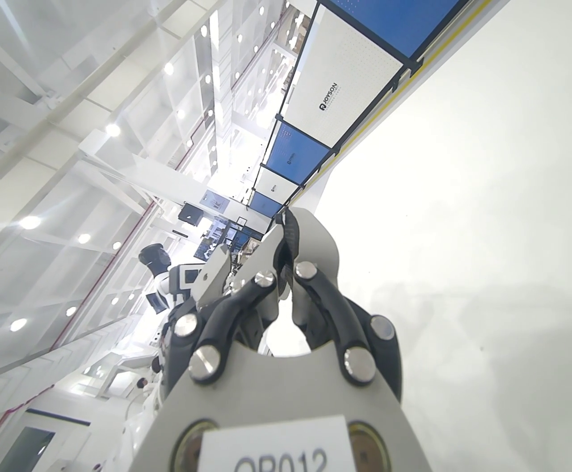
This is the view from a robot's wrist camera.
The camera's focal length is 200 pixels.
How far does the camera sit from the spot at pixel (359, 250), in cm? I'd estimate 34 centimeters.
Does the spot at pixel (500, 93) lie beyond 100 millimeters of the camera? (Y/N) Y
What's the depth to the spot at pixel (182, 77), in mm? Approximately 3921 millimeters.
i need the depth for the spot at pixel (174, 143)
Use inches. Depth: 179 inches.
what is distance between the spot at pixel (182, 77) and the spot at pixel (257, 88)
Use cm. About 229 centimeters apart.
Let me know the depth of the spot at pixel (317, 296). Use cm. Around 8 centimeters.
